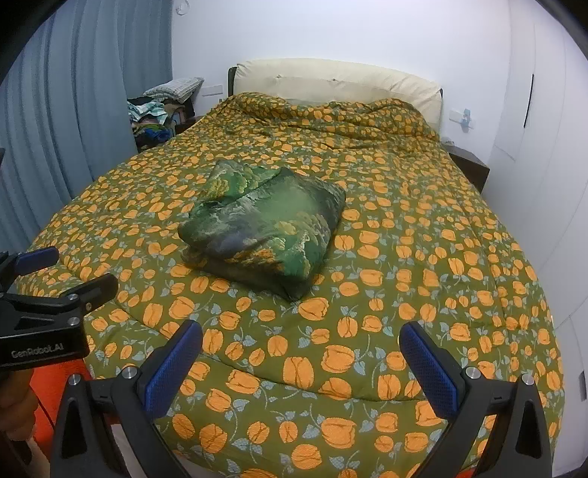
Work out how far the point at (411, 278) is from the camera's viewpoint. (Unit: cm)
42.6 cm
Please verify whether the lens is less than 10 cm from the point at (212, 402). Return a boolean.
False
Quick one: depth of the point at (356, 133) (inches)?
49.4 in
